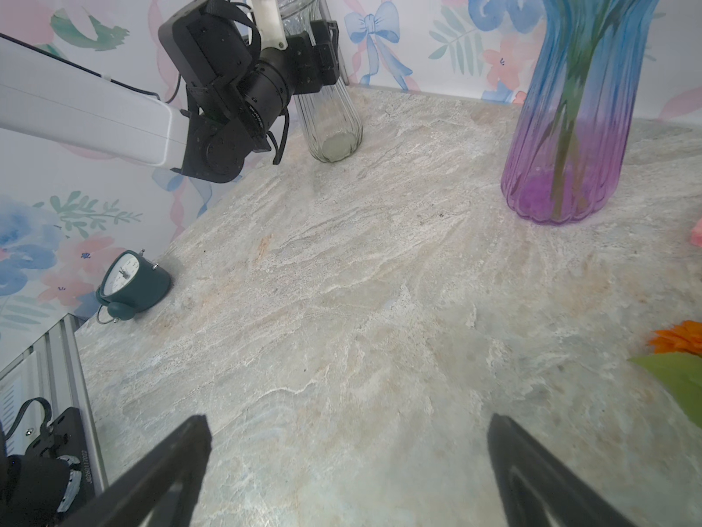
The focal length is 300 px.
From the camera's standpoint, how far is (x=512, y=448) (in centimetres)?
8.2

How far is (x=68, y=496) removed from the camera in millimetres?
316

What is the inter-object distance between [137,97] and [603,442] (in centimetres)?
45.7

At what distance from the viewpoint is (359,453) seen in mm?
268

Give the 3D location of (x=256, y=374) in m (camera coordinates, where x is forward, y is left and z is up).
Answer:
(0.345, 0.111, -0.122)

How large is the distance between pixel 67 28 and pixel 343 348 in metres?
0.55

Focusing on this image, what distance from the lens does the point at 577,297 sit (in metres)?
0.28

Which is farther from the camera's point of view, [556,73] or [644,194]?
[644,194]

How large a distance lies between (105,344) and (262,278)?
0.28 meters

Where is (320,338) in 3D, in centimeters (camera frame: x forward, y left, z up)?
(34.4, 3.7, -8.3)

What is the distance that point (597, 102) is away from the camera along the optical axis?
24.4cm

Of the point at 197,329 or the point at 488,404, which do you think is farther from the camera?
the point at 197,329

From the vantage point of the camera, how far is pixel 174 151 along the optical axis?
0.28 m

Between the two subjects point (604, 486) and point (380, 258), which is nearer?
point (604, 486)

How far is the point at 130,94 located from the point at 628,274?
1.549ft

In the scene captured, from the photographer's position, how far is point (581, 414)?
0.23m

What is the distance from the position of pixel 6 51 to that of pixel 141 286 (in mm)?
313

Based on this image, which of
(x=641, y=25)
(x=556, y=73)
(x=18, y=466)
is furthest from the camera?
(x=18, y=466)

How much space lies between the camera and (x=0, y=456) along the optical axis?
0.27 metres

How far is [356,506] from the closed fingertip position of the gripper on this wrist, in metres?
0.21

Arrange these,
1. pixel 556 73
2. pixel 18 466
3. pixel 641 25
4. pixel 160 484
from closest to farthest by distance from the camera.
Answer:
1. pixel 160 484
2. pixel 641 25
3. pixel 556 73
4. pixel 18 466

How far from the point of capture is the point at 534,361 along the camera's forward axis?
0.26 meters

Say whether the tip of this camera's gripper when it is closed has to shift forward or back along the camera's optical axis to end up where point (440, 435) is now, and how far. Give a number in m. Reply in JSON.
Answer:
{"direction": "forward", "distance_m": 0.161}

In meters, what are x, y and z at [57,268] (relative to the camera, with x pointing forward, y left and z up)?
(0.498, 0.501, -0.009)

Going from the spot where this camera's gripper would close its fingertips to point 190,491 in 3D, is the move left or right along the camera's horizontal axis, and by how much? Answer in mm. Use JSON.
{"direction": "left", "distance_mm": 38}

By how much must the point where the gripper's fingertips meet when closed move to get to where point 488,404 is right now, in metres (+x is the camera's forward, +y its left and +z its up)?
(0.163, -0.121, -0.064)

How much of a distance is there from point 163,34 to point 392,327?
1.134 feet
